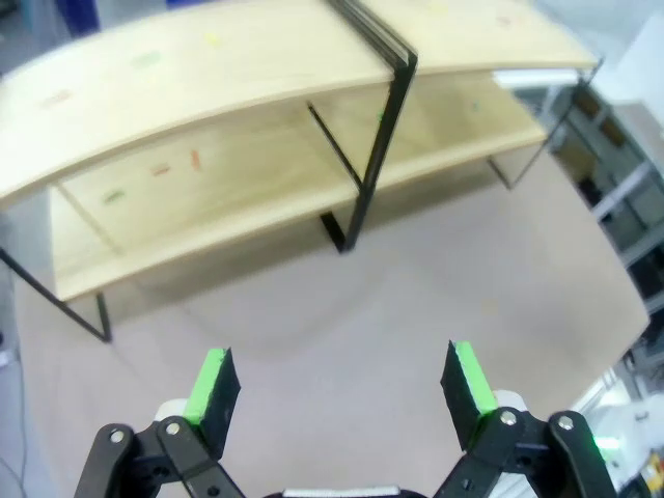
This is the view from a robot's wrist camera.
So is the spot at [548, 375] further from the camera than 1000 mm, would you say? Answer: nope
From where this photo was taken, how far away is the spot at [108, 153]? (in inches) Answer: 9.6 in, roughly.
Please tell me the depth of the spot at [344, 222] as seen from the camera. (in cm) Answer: 64.2 cm.
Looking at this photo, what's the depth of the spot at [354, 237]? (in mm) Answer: About 577 mm.
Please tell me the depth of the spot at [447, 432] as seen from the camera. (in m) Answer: It's about 0.505 m away.
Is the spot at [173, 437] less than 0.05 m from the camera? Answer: nope
